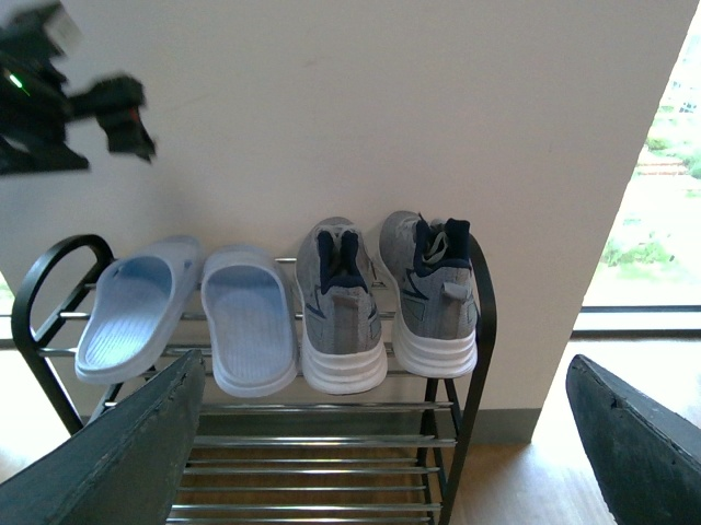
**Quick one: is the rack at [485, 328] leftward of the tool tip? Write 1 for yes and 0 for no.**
0

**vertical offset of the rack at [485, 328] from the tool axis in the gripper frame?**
8.0 inches down.

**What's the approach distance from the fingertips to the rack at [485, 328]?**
10.7 inches.

